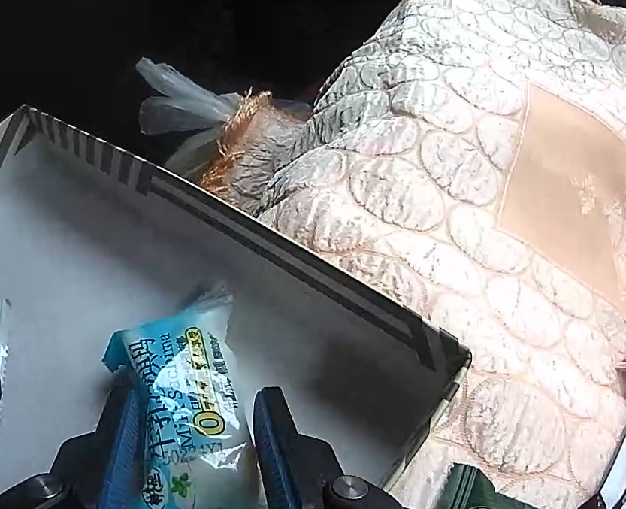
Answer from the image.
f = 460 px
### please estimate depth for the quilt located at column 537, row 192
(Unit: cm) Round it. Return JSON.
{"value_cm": 21}

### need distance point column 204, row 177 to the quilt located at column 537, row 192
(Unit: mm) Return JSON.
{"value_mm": 274}

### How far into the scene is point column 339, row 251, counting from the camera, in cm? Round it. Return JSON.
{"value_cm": 17}

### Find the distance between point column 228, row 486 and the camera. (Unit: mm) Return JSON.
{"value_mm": 106}

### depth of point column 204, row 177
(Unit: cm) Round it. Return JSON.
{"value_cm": 39}

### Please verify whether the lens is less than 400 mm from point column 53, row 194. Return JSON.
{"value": true}

